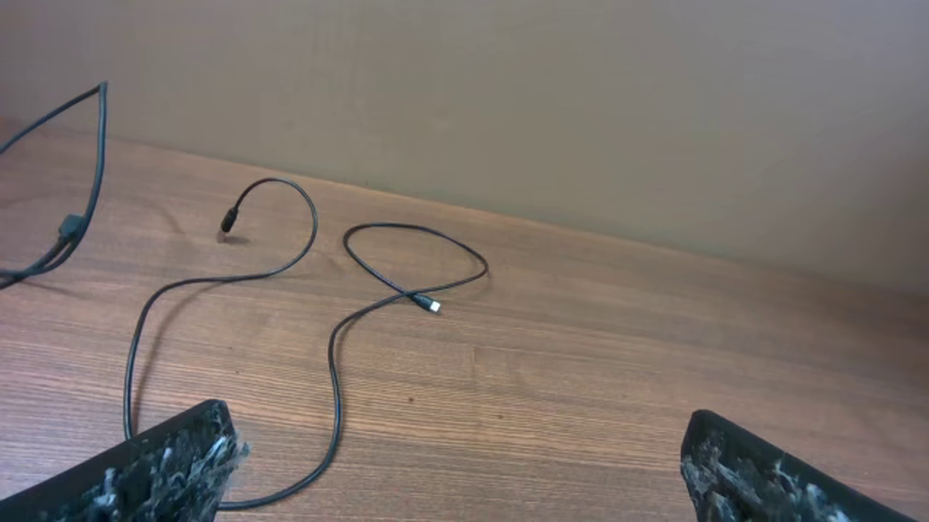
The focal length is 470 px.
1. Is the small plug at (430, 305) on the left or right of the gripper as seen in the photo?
left
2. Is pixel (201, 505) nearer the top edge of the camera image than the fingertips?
no
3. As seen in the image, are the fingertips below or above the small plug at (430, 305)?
below
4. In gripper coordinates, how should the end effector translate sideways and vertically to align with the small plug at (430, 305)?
3.1 cm left; 14.8 cm down
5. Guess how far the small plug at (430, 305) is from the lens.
42.1 cm
